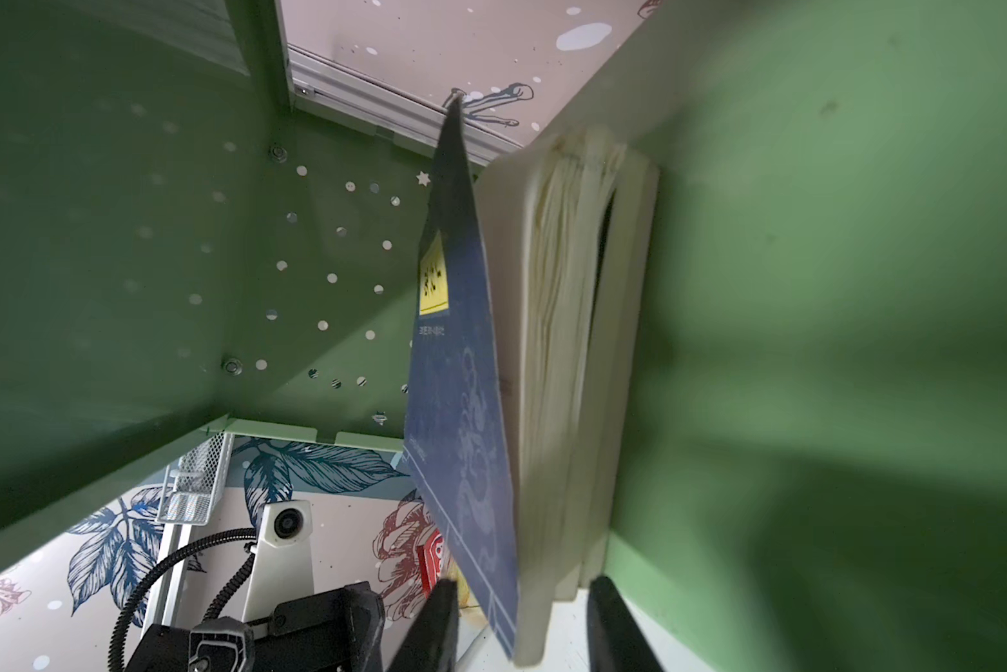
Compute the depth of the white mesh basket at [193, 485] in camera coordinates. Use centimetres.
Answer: 56 cm
